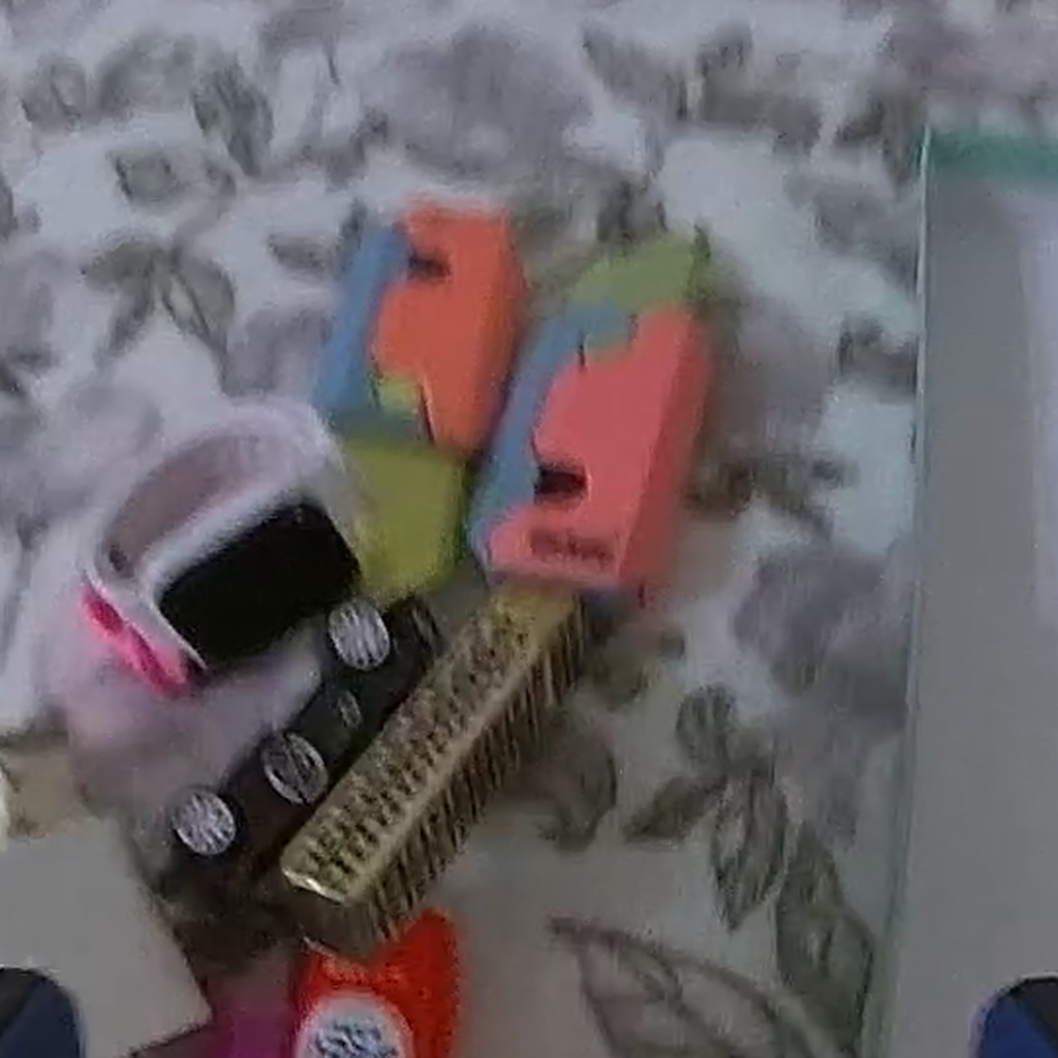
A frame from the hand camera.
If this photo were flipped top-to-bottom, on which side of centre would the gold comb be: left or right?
Left
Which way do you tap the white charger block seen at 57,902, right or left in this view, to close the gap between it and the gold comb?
Right
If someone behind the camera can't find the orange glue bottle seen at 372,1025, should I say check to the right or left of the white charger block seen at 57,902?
Right
